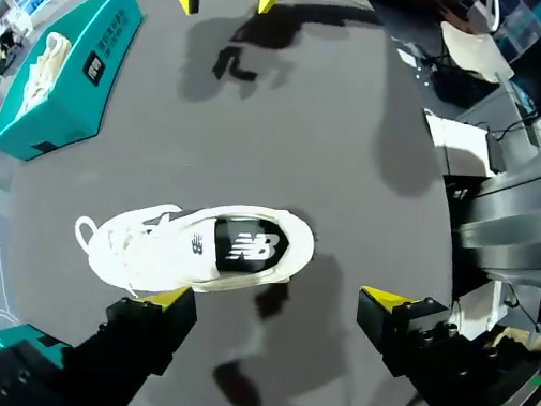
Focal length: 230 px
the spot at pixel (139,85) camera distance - 13in
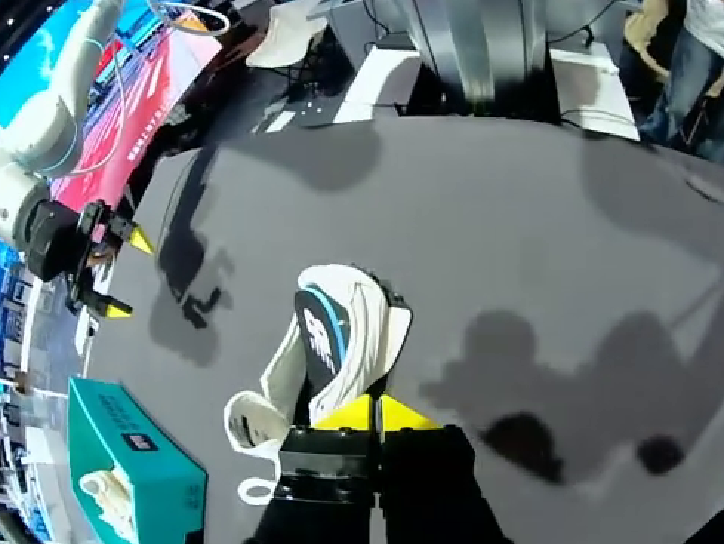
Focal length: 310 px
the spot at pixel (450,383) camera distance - 12in
